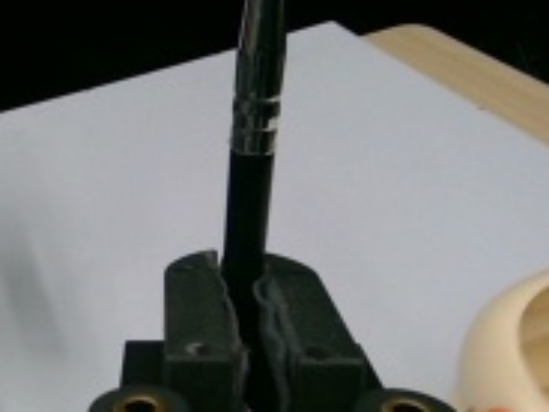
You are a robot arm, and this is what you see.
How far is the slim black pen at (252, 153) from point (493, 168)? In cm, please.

37.4

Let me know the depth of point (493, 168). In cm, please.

44.0

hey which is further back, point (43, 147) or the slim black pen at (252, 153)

point (43, 147)

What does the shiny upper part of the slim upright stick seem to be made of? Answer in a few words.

Shiny metal

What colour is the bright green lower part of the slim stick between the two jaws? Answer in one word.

Black

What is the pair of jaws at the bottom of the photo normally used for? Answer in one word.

Gripping

